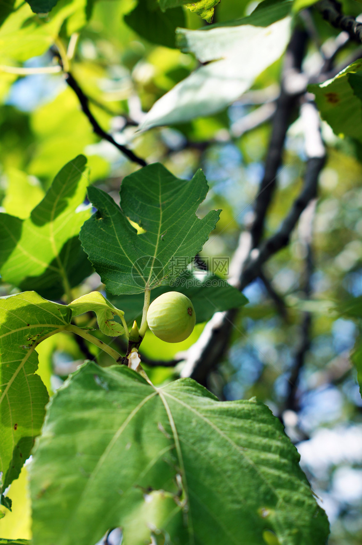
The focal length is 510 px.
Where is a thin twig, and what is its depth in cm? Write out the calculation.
Location: (96, 124)
Endpoints: (65, 74), (140, 166)
Apparent size = √((140 - 65)² + (166 - 74)²) = 119 px
True size ≈ 10.8 cm
Distance = focal length × true size / apparent size = 510 × 10.8 / 119 = 46.3 cm
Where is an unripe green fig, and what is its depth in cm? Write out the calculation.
Location: (171, 317)
Endpoints: (169, 291), (174, 341)
Apparent size = √((174 - 169)² + (341 - 291)²) = 50 px
True size ≈ 3.0 cm
Distance = focal length × true size / apparent size = 510 × 3.0 / 50 = 30.6 cm
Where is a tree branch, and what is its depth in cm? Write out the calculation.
Location: (257, 257)
Endpoints: (192, 377), (318, 118)
Apparent size = √((318 - 192)² + (377 - 118)²) = 288 px
True size ≈ 32.1 cm
Distance = focal length × true size / apparent size = 510 × 32.1 / 288 = 56.8 cm
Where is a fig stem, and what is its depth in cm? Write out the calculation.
Location: (94, 341)
Endpoints: (67, 325), (122, 358)
Apparent size = √((122 - 67)² + (358 - 325)²) = 64 px
True size ≈ 3.9 cm
Distance = focal length × true size / apparent size = 510 × 3.9 / 64 = 31.1 cm
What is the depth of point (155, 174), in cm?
34.5
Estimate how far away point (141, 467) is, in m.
0.239
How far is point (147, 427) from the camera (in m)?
0.252
